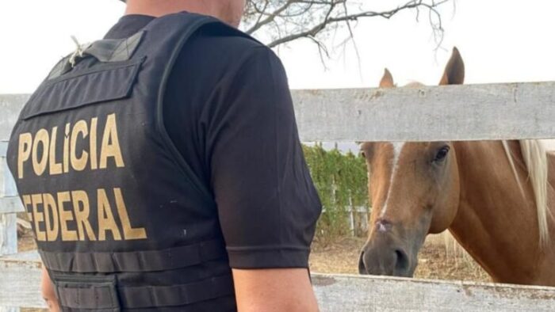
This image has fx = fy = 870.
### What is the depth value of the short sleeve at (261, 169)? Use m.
1.06 m

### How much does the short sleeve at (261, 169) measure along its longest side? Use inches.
11 in

